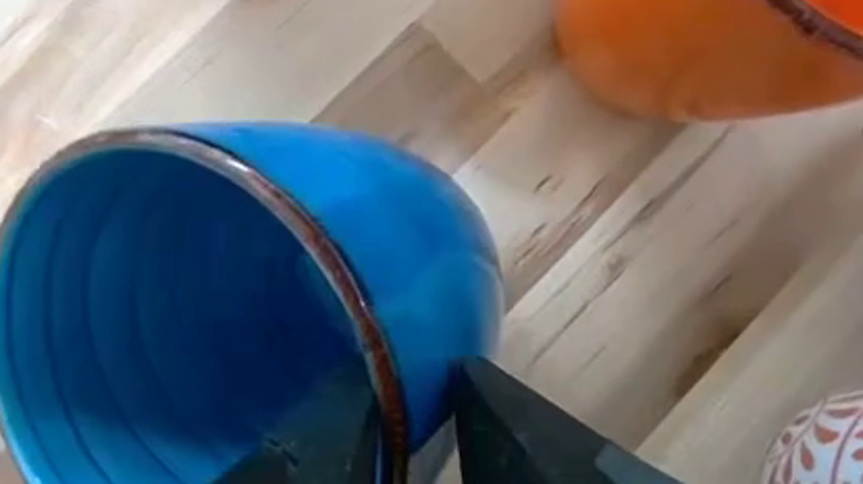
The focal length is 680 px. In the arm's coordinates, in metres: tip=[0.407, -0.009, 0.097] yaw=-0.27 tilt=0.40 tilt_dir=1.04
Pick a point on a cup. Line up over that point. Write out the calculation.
Cup: pixel (760, 3)
Going straight down, the gripper lands at: (427, 386)
Gap right in the picture ≈ 0.064 m
Gap up in the picture ≈ 0.069 m
Picture right, in the arm's axes = (cos(yaw), sin(yaw)) = (cos(-0.27), sin(-0.27)) = (0.964, -0.267)
Picture up, in the arm's axes = (-sin(yaw), cos(yaw)) = (0.267, 0.964)
Move = gap right × picture right + gap up × picture up = 0.064 × (0.964, -0.267) + 0.069 × (0.267, 0.964) = (0.080, 0.049) m
New position = tip + move = (0.407, -0.009) + (0.080, 0.049) = (0.487, 0.040) m
Distance to move = √(0.080² + 0.049²) = 0.094 m
Already lined up (within 0.02 m)? 0.094 ≥ 0.02, so no
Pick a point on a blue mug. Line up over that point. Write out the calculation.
Blue mug: pixel (231, 260)
Going straight down, the gripper lands at: (427, 386)
Gap right in the picture ≈ -0.036 m
Gap up in the picture ≈ 0.023 m
Picture right, in the arm's axes = (cos(yaw), sin(yaw)) = (cos(-0.27), sin(-0.27)) = (0.964, -0.267)
Picture up, in the arm's axes = (-sin(yaw), cos(yaw)) = (0.267, 0.964)
Move = gap right × picture right + gap up × picture up = -0.036 × (0.964, -0.267) + 0.023 × (0.267, 0.964) = (-0.029, 0.032) m
New position = tip + move = (0.407, -0.009) + (-0.029, 0.032) = (0.378, 0.023) m
Distance to move = √((-0.029)² + 0.032²) = 0.043 m
Already lined up (within 0.02 m)? 0.043 ≥ 0.02, so no
